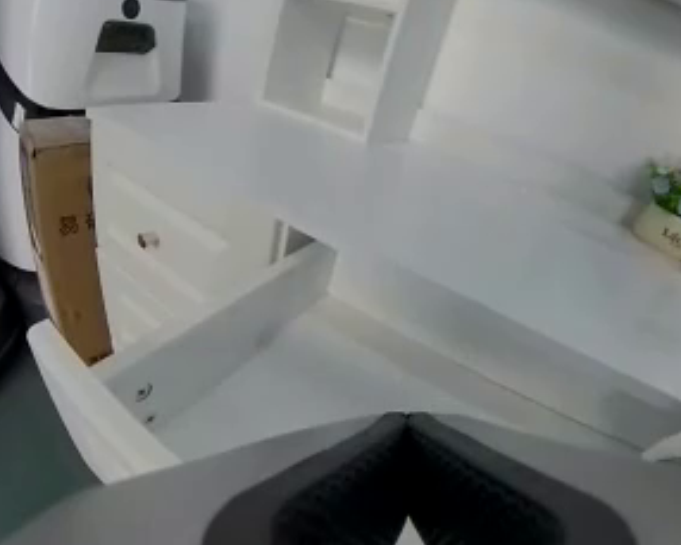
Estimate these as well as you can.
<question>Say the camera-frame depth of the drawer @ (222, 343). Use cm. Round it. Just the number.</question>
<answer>30</answer>
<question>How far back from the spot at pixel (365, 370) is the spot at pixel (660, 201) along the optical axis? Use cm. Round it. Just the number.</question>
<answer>15</answer>
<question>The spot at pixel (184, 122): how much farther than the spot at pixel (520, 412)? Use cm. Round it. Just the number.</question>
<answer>17</answer>
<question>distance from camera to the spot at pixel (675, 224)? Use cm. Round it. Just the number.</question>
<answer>50</answer>
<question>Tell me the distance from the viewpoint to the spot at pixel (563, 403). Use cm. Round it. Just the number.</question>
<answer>34</answer>
